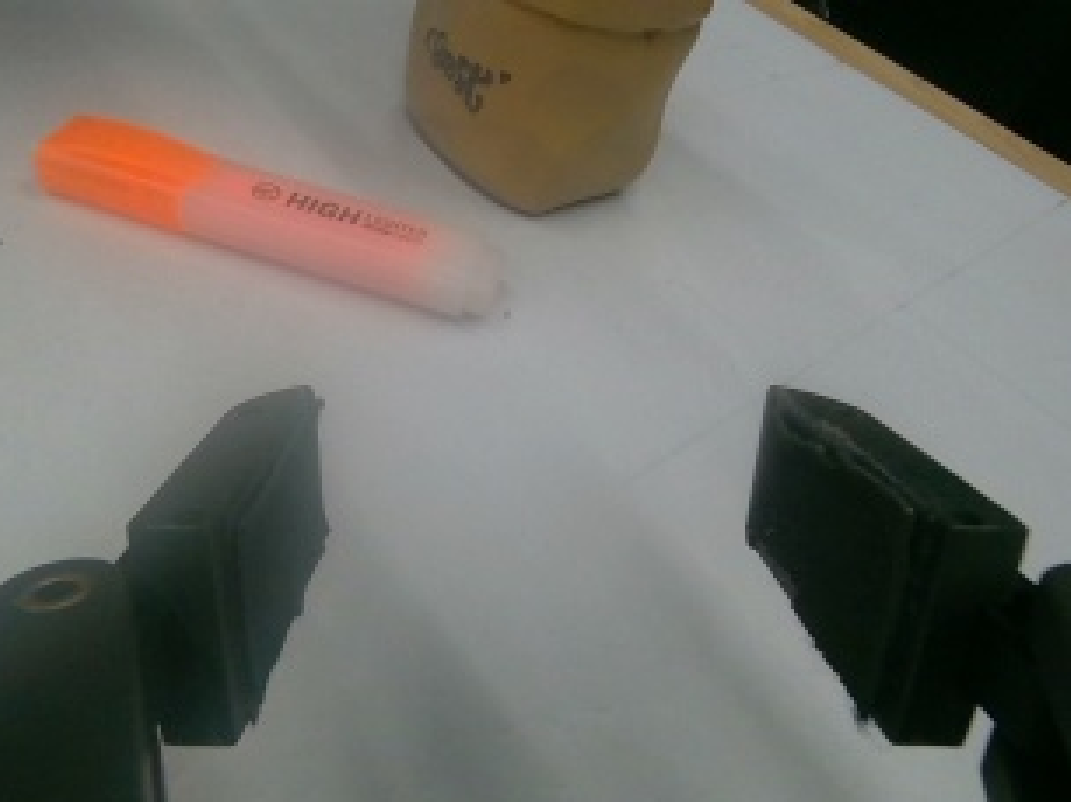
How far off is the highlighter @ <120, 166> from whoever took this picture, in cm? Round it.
roughly 19 centimeters
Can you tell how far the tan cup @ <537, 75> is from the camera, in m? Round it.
roughly 0.20 meters
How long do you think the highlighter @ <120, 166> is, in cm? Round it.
roughly 12 centimeters
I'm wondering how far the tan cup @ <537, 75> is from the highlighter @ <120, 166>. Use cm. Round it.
roughly 11 centimeters
